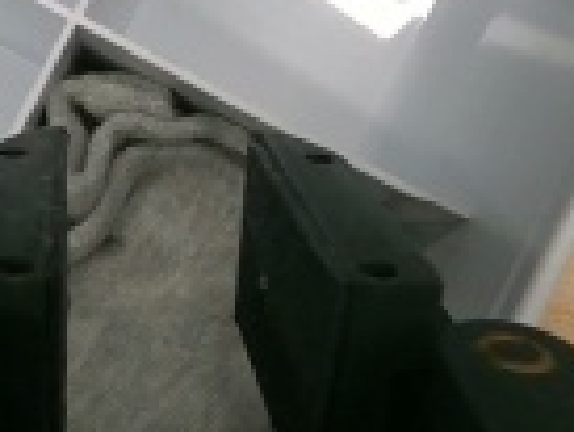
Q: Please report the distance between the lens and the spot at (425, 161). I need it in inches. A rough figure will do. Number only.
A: 6
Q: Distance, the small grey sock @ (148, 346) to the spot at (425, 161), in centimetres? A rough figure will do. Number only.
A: 6
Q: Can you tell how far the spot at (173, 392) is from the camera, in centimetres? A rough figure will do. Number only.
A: 15
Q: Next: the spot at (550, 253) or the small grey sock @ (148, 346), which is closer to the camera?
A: spot at (550, 253)
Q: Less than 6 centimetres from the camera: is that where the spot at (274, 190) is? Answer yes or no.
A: no
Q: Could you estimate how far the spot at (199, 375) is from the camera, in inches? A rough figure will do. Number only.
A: 6
